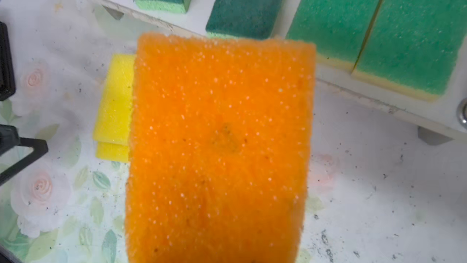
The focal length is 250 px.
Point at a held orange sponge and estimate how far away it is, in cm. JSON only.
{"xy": [218, 154], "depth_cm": 8.8}
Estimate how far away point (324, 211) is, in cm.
27.9
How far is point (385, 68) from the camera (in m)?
0.21
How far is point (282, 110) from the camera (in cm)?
8.7
